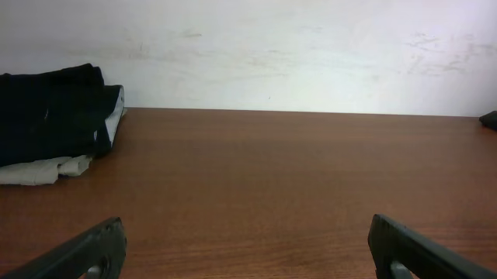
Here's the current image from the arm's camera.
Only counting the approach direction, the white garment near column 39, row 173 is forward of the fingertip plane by 21.5 cm.
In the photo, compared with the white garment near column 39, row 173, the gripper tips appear lower.
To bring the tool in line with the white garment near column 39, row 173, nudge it left.
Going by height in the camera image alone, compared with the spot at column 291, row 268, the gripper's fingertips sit higher.
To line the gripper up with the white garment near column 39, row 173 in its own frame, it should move 28.9 cm to the left and 11.9 cm down.
